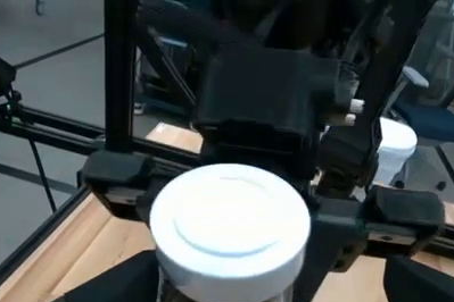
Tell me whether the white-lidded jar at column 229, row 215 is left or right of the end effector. Left
